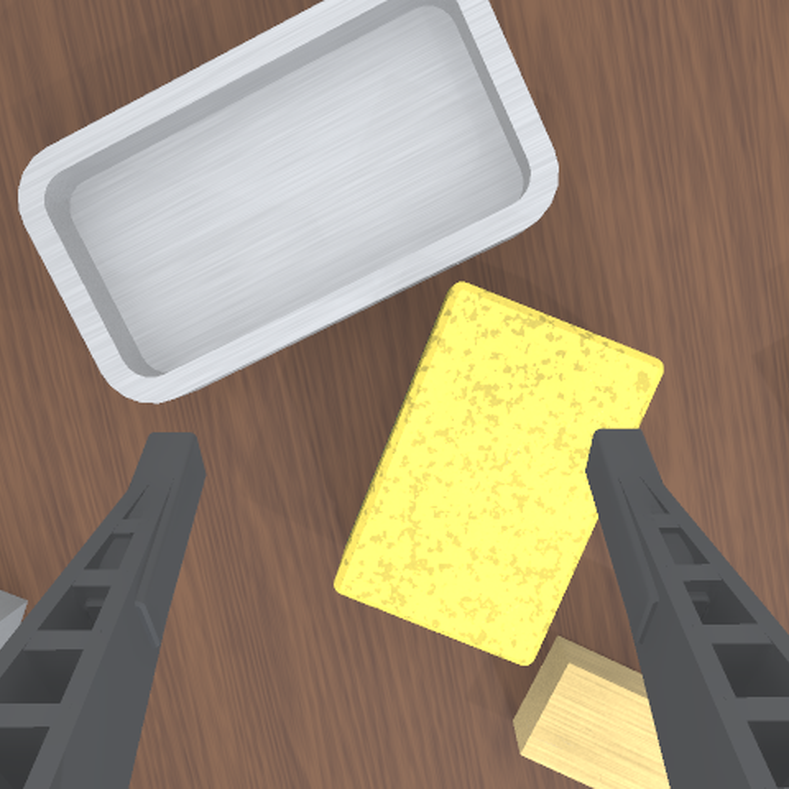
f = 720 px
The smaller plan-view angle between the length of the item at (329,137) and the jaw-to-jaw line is 25°.
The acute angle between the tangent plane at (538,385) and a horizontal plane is 0°.
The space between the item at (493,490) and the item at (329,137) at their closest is 0.5 cm.
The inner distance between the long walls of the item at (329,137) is 5.9 cm.
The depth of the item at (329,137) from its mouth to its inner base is 1.3 cm.
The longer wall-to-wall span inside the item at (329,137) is 11.8 cm.
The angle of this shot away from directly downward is 7°.
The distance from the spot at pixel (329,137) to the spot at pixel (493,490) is 10.5 cm.
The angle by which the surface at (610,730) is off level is 0°.
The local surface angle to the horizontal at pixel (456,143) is 0°.
